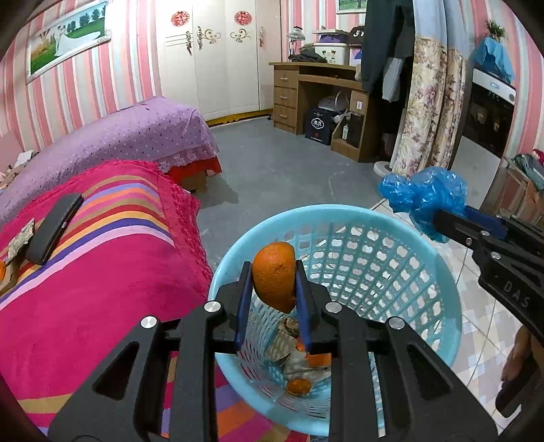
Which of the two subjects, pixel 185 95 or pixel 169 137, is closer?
pixel 169 137

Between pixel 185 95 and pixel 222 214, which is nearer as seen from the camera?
pixel 222 214

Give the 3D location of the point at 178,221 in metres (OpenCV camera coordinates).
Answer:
(-0.168, 0.010, 0.354)

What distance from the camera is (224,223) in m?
0.974

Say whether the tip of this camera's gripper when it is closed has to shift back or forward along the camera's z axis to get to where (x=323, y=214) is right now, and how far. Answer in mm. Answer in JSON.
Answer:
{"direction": "forward", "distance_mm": 123}

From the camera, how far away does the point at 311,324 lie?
71 millimetres

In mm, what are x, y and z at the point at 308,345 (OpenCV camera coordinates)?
(13, 46, 64)

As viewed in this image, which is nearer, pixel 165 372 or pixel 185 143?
pixel 165 372

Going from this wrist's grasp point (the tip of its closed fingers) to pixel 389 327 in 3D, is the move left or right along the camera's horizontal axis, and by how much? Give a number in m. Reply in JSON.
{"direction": "right", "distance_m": 0.043}

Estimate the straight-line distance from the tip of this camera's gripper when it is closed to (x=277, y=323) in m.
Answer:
0.252

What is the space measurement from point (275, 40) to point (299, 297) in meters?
2.970

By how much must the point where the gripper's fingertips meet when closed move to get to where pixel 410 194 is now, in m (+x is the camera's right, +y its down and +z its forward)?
(0.107, -0.051, 0.006)

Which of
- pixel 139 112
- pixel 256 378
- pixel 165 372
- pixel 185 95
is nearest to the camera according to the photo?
pixel 165 372

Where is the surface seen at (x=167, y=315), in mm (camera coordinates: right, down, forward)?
(-90, 85, 150)

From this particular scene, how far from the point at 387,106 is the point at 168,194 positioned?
1573 mm

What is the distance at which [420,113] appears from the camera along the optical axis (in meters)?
0.706

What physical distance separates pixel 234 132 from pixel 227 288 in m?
2.185

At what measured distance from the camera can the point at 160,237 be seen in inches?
9.72

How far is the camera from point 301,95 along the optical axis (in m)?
1.693

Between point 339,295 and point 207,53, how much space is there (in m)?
2.485

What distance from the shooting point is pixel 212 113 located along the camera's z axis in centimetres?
217.6

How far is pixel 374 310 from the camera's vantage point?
284mm

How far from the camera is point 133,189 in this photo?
0.292 m

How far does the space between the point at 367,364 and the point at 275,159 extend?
152.1cm

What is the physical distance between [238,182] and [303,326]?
1230 millimetres

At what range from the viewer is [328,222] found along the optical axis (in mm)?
259

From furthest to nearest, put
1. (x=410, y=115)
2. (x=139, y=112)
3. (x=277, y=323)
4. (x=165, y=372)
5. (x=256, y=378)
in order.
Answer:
(x=139, y=112) > (x=410, y=115) > (x=277, y=323) > (x=256, y=378) > (x=165, y=372)
